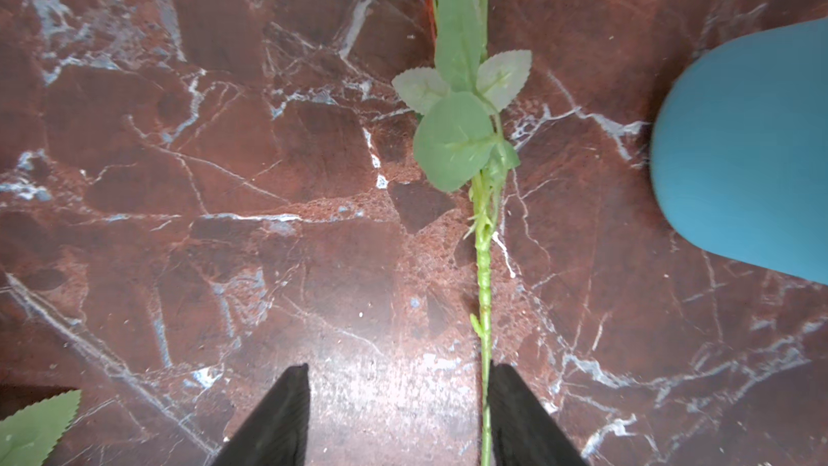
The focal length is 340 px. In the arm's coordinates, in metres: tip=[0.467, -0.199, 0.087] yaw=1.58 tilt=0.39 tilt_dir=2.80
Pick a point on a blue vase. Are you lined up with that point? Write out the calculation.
Blue vase: at (770, 153)
Going straight down, the gripper lands at: (378, 281)
Error right in the image ≈ 0.136 m
Error up in the image ≈ 0.059 m
Image right, in the arm's axes = (cos(yaw), sin(yaw)) = (cos(1.58), sin(1.58)) = (-0.009, 1.000)
Image up, in the arm's axes = (-sin(yaw), cos(yaw)) = (-1.000, -0.009)
Move = error right × image right + error up × image up = 0.136 × (-0.009, 1.000) + 0.059 × (-1.000, -0.009) = (-0.060, 0.135) m
Target = tip + move = (0.467, -0.199) + (-0.060, 0.135) = (0.407, -0.064) m
Length of the move = √((-0.060)² + 0.135²) = 0.148 m
Lined up (within 0.02 m)? 0.148 ≥ 0.02, so no
